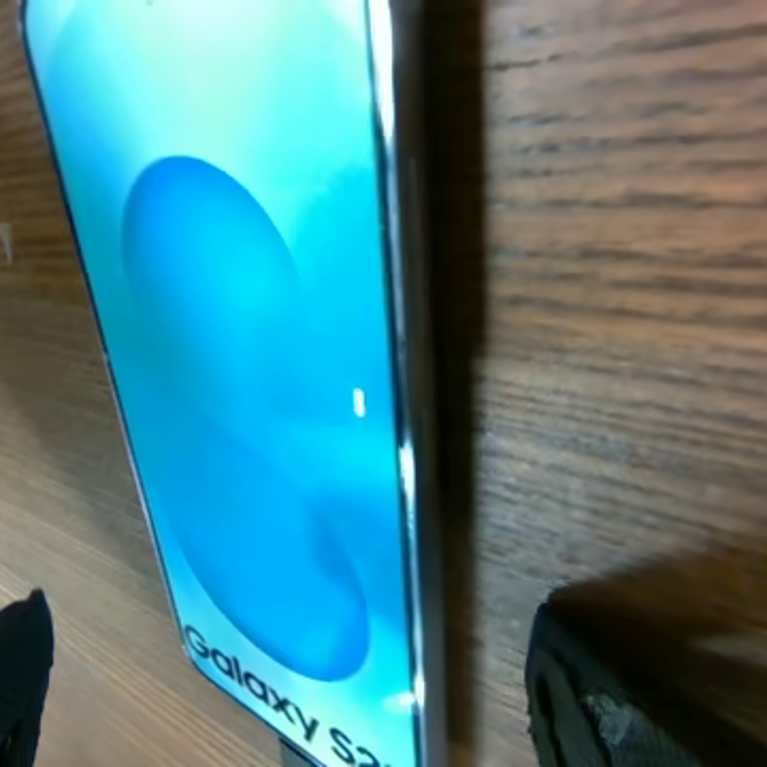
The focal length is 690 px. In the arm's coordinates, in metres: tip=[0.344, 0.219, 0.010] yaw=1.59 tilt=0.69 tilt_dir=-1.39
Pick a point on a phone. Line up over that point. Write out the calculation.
Phone: pixel (229, 105)
Spot straight below the gripper: (345, 581)
Gap right in the image: about -0.020 m
Gap up in the image: about 0.065 m
Image right, in the arm's axes = (cos(yaw), sin(yaw)) = (cos(1.59), sin(1.59)) = (-0.019, 1.000)
Image up, in the arm's axes = (-sin(yaw), cos(yaw)) = (-1.000, -0.019)
Move = gap right * image right + gap up * image up = -0.020 * (-0.019, 1.000) + 0.065 * (-1.000, -0.019) = (-0.065, -0.021) m
New position = tip + move = (0.344, 0.219) + (-0.065, -0.021) = (0.279, 0.198) m
Length of the move = sqrt((-0.065)^2 + (-0.021)^2) = 0.068 m
Lined up to begin with (within 0.02 m)? 0.068 >= 0.02, so no
